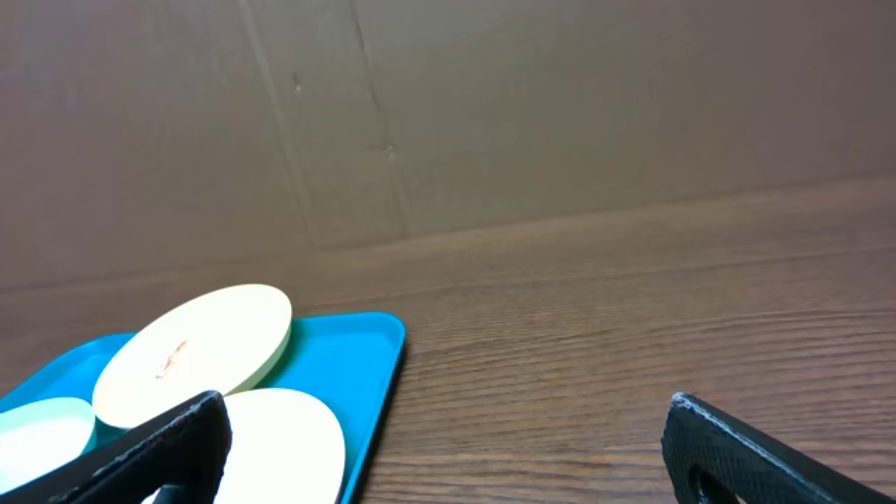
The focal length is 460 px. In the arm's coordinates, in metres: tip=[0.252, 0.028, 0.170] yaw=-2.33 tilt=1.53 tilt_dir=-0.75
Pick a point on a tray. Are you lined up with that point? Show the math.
Tray: pixel (343, 354)
Going straight down, the gripper lands: below the image
Gap right in the image ≈ -0.133 m
Gap up in the image ≈ 0.264 m
Image right, in the arm's axes = (cos(yaw), sin(yaw)) = (cos(-2.33), sin(-2.33)) = (-0.688, -0.725)
Image up, in the arm's axes = (-sin(yaw), cos(yaw)) = (0.725, -0.688)
Move = gap right × image right + gap up × image up = -0.133 × (-0.688, -0.725) + 0.264 × (0.725, -0.688) = (0.283, -0.085) m
Goal = tip + move = (0.252, 0.028) + (0.283, -0.085) = (0.535, -0.057) m
Distance to move = √(0.283² + (-0.085)²) = 0.295 m
Lined up (within 0.02 m)? 0.295 ≥ 0.02, so no
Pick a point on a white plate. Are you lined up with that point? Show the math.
White plate: pixel (210, 347)
Going straight down, the gripper lands: below the image
Gap right in the image ≈ -0.284 m
Gap up in the image ≈ 0.300 m
Image right, in the arm's axes = (cos(yaw), sin(yaw)) = (cos(-2.33), sin(-2.33)) = (-0.688, -0.725)
Image up, in the arm's axes = (-sin(yaw), cos(yaw)) = (0.725, -0.688)
Move = gap right × image right + gap up × image up = -0.284 × (-0.688, -0.725) + 0.300 × (0.725, -0.688) = (0.413, -0.001) m
Goal = tip + move = (0.252, 0.028) + (0.413, -0.001) = (0.665, 0.027) m
Distance to move = √(0.413² + (-0.001)²) = 0.413 m
Lined up (within 0.02 m)? 0.413 ≥ 0.02, so no
